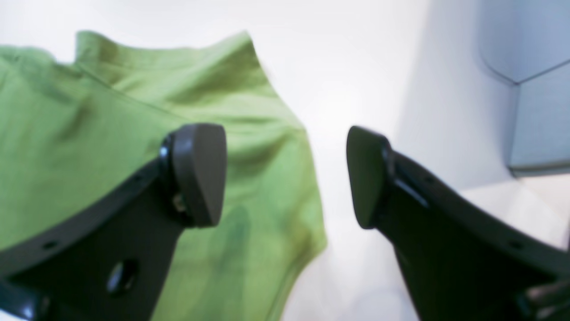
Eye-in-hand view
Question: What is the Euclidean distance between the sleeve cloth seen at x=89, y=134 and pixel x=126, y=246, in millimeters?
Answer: around 166 mm

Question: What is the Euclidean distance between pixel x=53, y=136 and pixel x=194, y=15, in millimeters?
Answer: around 145 mm

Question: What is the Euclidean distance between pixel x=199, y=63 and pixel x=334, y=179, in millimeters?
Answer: around 153 mm

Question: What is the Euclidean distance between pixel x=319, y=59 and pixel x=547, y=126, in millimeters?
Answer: around 228 mm

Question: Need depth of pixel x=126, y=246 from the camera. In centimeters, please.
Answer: around 6.1 cm

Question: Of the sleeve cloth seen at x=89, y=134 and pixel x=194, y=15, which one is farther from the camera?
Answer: pixel x=194, y=15

